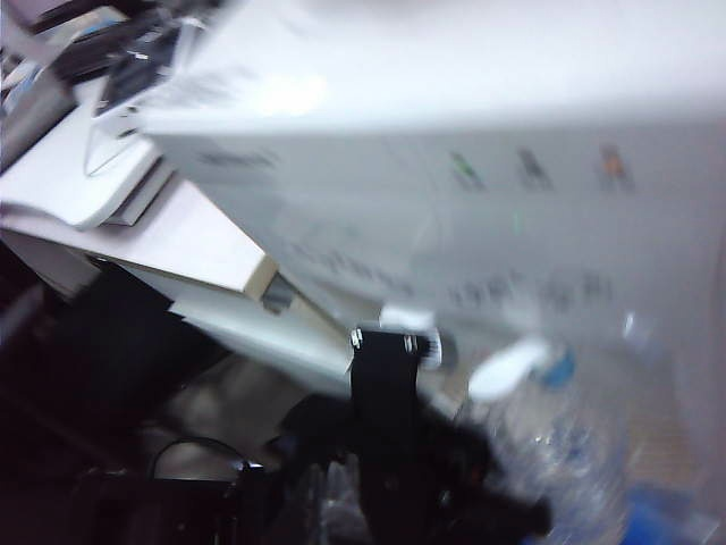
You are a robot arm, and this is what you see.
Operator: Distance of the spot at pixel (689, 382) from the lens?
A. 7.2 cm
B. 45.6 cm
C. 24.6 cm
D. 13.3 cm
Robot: C
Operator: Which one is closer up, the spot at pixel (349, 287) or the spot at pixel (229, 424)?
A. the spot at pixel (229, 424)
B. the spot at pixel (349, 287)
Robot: B
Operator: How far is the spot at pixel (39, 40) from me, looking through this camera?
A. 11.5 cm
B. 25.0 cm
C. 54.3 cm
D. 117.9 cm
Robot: D
